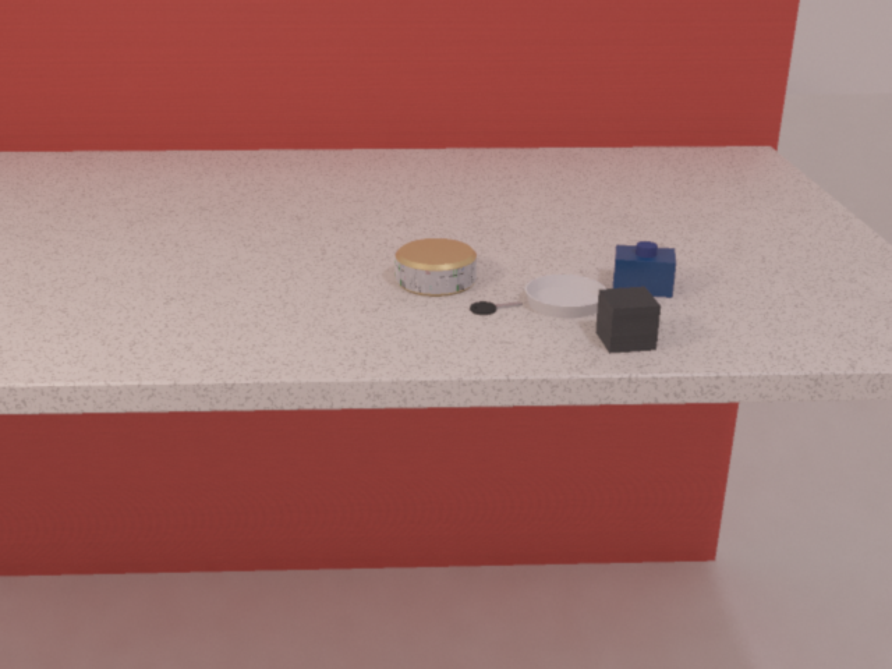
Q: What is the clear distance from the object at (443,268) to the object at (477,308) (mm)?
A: 29 mm
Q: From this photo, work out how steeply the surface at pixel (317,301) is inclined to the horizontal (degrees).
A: 0 deg
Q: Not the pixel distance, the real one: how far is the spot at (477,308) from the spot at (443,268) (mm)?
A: 56 mm
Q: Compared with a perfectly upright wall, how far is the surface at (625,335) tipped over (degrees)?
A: 0 deg
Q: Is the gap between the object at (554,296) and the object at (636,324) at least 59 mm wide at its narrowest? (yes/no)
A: no
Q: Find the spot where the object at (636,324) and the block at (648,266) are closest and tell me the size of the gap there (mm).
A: 80 mm
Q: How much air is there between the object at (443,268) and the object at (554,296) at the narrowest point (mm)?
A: 58 mm
